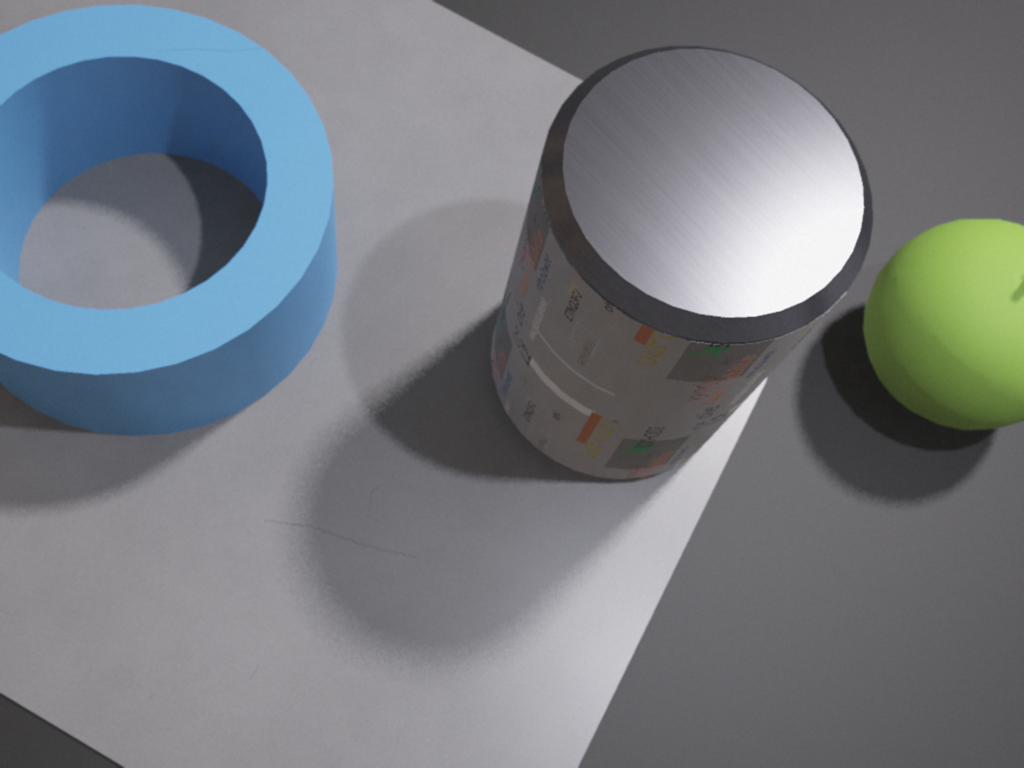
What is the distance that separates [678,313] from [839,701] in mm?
148

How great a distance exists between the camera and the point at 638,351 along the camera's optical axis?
237mm

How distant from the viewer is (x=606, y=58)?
380 mm

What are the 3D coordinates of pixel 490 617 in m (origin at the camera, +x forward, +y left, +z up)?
(0.306, 0.006, -0.065)

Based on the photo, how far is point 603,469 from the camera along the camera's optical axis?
1.022 feet

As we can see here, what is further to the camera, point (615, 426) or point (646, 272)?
point (615, 426)

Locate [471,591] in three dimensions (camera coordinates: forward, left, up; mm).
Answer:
(307, 11, -58)

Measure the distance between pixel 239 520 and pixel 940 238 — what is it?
0.213 metres

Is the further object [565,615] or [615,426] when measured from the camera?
[565,615]

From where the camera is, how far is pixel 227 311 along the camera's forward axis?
10.90 inches

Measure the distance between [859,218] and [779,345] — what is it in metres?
0.032

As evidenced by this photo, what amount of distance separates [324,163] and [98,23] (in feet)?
0.247

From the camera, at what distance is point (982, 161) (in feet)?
1.260

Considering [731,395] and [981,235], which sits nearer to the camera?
[731,395]

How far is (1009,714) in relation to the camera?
0.315m

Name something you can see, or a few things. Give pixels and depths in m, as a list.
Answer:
- can (672,256): 0.227 m

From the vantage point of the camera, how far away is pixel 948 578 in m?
0.327

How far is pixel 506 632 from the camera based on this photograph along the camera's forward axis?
30.5 centimetres
